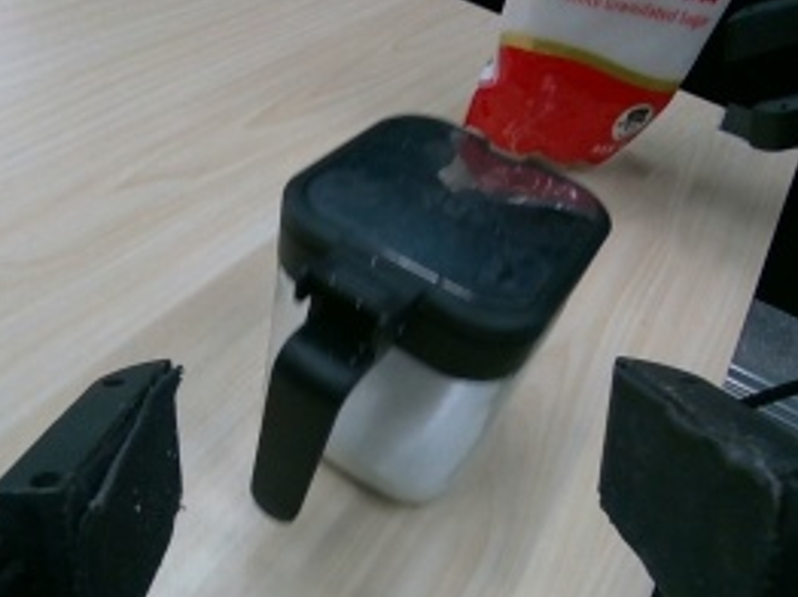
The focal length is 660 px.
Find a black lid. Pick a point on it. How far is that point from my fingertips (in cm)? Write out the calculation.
Where the fingertips would meet: pixel (397, 397), depth ~ 11.4 cm
Black lid: pixel (464, 223), depth ~ 16.7 cm
Ahead = object depth - fingertip depth = 16.7 - 11.4 = 5.3 cm
Right of the fingertips ~ 2.1 cm
Down from the fingertips ~ -4.0 cm
Straight-line distance = sqrt(ahead**2 + right**2 + down**2) = sqrt(5.3**2 + 2.1**2 + (-4.0)**2) = 7.0 cm
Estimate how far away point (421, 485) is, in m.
0.205
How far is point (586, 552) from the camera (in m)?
0.212
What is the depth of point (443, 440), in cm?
18.8
